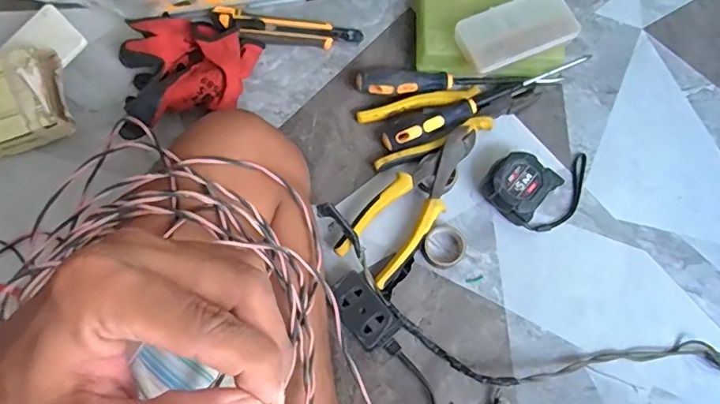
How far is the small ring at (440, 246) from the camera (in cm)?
54.8
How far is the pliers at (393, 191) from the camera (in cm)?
55.8
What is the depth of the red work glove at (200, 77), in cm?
58.4
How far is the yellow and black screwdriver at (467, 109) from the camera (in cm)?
59.4
